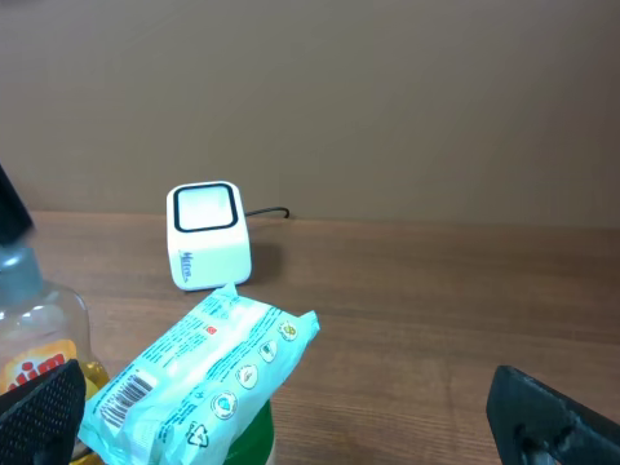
Before approaching the pale green plastic packet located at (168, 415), the arm must first move 0.051 meters left and 0.076 meters down.
From the lens, the pale green plastic packet is about 0.180 meters away.
